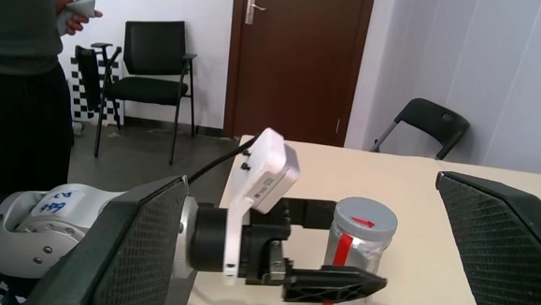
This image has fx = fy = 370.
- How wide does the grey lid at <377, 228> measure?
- 0.050m
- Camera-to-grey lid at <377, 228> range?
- 0.289m
